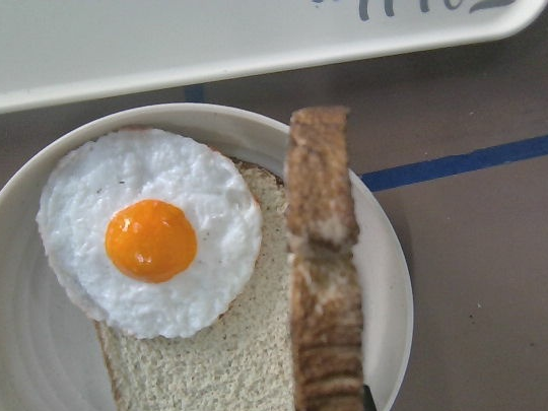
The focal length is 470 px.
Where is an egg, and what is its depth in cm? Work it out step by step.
Pixel: (151, 238)
Opposite edges: (42, 189), (252, 272)
Apparent size = √((252 − 42)² + (272 − 189)²) = 226 px
Physical size ≈ 9.2 cm
Distance from the camera = focal length × physical size ÷ apparent size = 470 × 9.2 ÷ 226 = 19.1 cm
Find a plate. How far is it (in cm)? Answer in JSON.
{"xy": [14, 335], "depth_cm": 20.9}
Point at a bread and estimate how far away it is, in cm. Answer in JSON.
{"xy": [325, 305], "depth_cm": 9.5}
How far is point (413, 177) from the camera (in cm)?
23.5
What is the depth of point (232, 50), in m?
0.211
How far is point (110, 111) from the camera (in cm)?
21.0
